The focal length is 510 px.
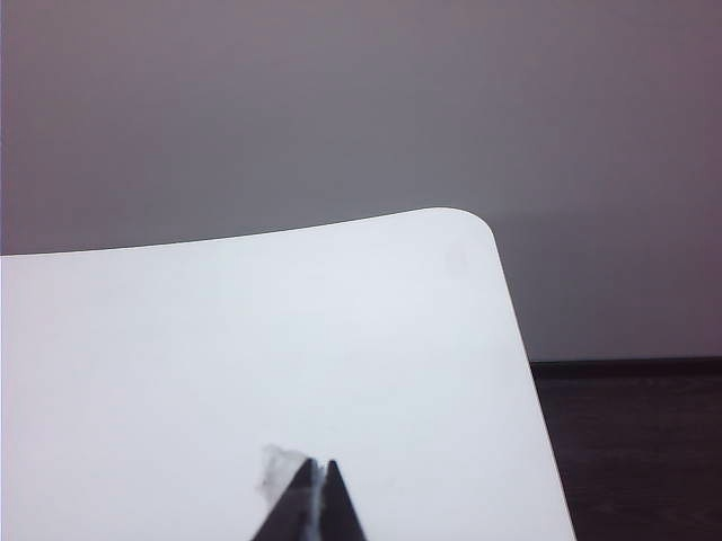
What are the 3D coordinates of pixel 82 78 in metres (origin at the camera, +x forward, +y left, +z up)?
(0.728, 0.402, 0.270)

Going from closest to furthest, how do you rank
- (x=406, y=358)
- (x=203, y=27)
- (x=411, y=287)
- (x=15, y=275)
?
(x=406, y=358) < (x=411, y=287) < (x=15, y=275) < (x=203, y=27)

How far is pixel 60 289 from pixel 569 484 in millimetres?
917

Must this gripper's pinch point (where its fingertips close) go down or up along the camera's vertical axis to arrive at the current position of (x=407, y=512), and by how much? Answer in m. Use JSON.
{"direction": "down", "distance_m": 0.091}

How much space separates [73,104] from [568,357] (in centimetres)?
101.7

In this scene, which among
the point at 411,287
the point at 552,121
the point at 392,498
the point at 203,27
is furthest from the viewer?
the point at 552,121

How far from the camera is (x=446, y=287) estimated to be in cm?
39.8

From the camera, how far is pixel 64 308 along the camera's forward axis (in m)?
0.427

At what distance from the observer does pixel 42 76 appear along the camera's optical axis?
728 millimetres

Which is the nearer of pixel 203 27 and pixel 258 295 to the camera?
pixel 258 295

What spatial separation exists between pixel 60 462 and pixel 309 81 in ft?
1.845

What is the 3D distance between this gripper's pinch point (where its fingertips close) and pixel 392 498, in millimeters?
203

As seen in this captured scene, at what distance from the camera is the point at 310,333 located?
0.377 metres

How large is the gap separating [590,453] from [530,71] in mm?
737

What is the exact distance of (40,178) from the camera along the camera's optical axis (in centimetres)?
84.4

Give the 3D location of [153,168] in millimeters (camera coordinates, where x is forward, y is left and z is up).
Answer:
(821, 340, 160)

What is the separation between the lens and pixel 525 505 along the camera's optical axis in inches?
10.55

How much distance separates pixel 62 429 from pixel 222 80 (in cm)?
53.5

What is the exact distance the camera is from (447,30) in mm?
664

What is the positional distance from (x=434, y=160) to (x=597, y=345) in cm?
56.7

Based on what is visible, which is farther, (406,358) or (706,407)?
(706,407)

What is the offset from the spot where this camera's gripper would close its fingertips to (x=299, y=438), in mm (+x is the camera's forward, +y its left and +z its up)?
(215, 32, -66)

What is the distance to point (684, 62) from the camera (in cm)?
67.8

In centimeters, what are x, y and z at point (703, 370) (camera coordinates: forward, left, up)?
(109.8, -71.6, -21.6)

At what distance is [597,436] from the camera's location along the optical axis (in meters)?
1.038

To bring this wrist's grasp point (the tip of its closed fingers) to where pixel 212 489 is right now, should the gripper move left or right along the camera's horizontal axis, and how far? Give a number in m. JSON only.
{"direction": "left", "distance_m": 0.079}
